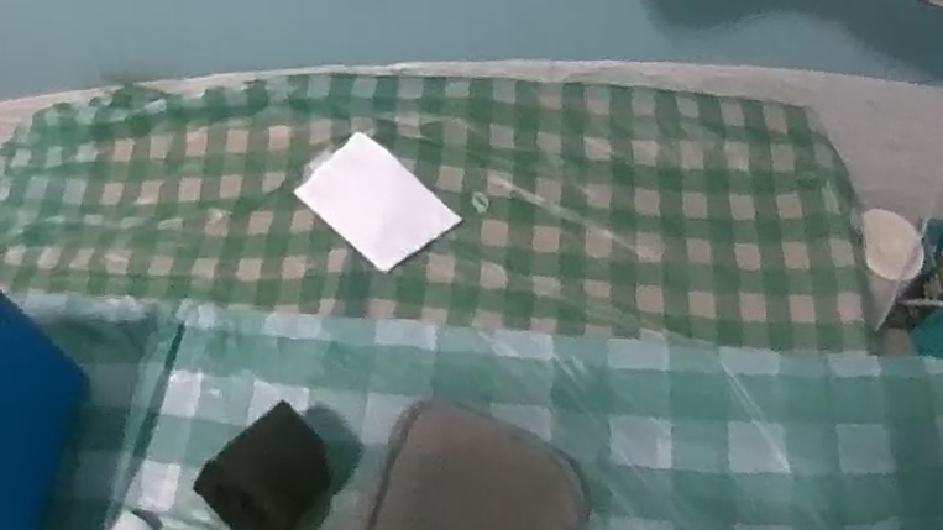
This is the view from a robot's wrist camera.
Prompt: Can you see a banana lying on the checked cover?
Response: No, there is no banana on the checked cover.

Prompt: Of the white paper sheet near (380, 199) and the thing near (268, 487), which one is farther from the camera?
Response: white paper sheet

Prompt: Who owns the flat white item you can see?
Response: I can't tell who owns it from a photo.

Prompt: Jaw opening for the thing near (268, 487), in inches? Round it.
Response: 3

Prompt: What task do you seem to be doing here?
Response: I may be about to handle something on the checked surface, but no clear task can be made out from this photo.

